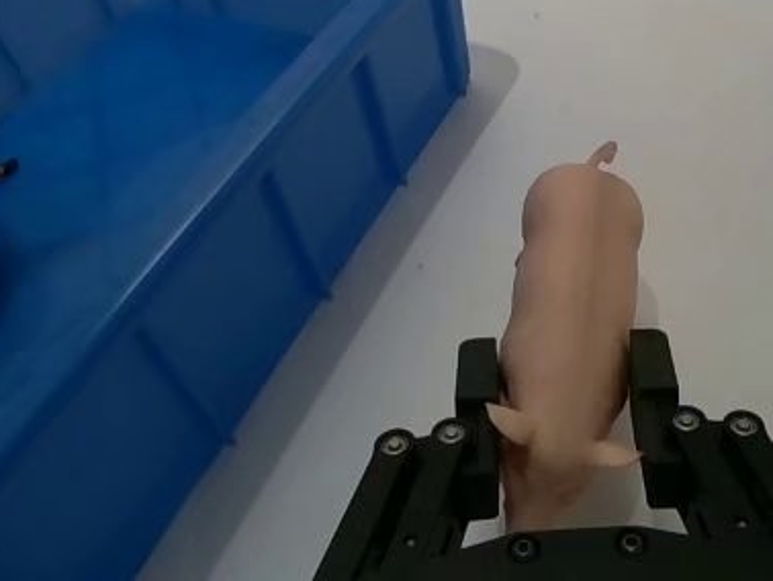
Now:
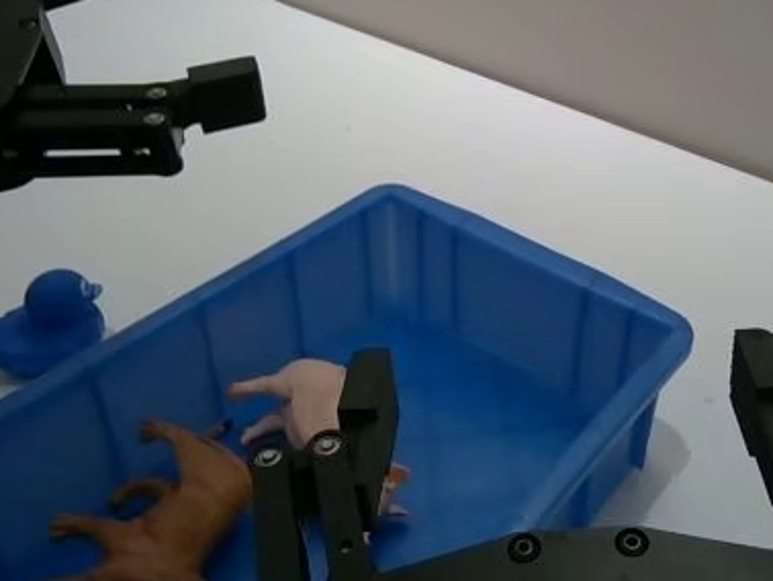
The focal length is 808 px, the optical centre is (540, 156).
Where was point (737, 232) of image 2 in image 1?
out of view
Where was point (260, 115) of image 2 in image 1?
out of view
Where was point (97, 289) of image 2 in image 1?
out of view
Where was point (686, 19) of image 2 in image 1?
out of view
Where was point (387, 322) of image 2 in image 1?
[134, 27]
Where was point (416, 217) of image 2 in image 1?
out of view
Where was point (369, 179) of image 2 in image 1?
out of view
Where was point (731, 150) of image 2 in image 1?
out of view
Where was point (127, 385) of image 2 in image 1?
out of view
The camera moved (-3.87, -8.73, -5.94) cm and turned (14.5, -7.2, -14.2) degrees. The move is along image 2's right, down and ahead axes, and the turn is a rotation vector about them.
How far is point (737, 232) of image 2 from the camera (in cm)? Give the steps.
In image 1: out of view, so can't triangulate
Depth ≈ 51.7 cm
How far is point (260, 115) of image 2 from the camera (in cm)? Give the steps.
In image 1: out of view, so can't triangulate
Depth ≈ 23.0 cm
